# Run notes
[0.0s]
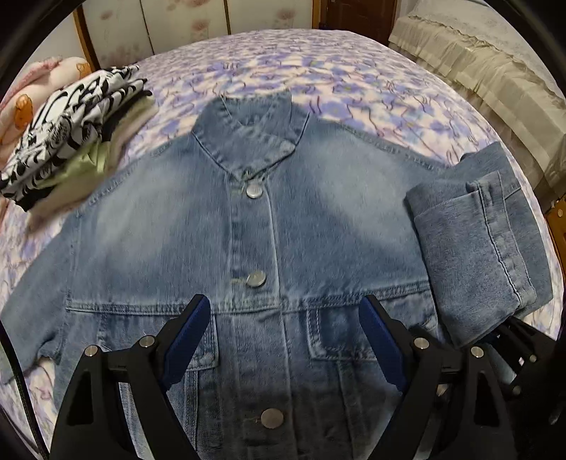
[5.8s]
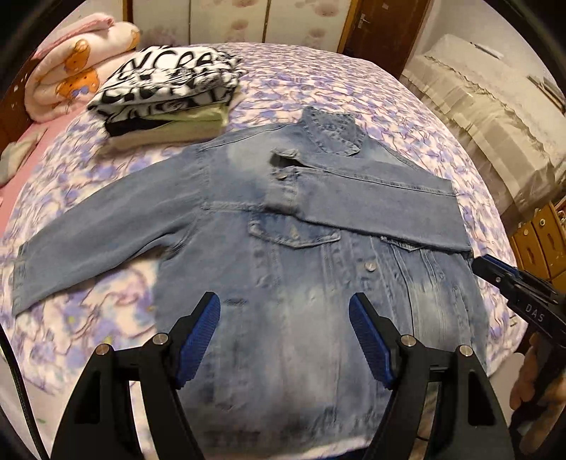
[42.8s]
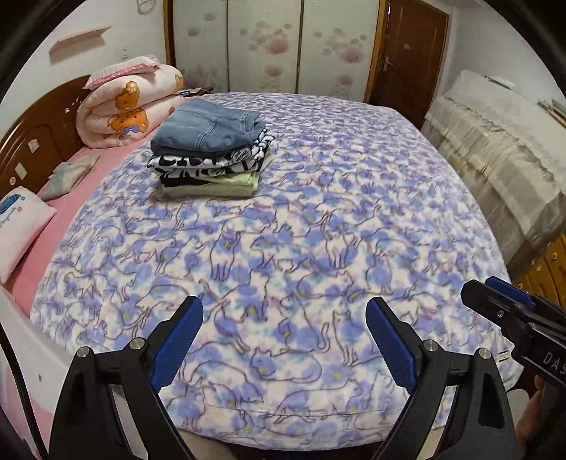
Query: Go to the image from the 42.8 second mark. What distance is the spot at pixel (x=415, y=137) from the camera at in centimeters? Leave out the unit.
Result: 92.8
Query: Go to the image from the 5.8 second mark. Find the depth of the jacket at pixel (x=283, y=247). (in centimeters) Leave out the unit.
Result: 28.6
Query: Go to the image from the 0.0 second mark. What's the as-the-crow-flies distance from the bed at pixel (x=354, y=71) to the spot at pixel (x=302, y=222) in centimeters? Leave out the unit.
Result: 46.0
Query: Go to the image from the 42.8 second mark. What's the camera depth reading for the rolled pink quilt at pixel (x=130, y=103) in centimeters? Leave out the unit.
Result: 71.1
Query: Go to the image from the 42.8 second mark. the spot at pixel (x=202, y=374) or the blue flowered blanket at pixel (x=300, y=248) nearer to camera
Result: spot at pixel (x=202, y=374)
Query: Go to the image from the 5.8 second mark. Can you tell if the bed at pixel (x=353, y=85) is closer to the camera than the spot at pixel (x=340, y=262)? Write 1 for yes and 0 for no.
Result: 0
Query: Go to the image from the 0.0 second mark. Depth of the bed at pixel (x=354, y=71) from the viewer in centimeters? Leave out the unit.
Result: 38.6
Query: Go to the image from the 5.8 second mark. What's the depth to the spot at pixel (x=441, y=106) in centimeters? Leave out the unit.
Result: 97.4
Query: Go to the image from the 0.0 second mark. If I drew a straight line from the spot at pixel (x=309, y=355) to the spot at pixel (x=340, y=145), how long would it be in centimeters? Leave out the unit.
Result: 23.2
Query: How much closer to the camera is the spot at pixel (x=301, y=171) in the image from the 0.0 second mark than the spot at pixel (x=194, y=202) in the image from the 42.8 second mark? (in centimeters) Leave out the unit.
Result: 32.2
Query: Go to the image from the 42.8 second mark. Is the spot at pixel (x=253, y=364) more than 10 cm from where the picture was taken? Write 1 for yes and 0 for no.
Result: 1
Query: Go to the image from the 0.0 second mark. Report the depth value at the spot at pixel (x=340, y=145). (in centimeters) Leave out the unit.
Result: 24.5
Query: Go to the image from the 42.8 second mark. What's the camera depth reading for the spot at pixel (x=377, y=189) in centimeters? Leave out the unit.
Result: 59.5
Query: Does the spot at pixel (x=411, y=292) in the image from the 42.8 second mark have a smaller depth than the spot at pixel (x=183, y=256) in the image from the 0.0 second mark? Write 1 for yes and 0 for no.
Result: 0
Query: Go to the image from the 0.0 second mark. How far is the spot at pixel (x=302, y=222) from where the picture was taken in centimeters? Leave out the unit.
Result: 19.9
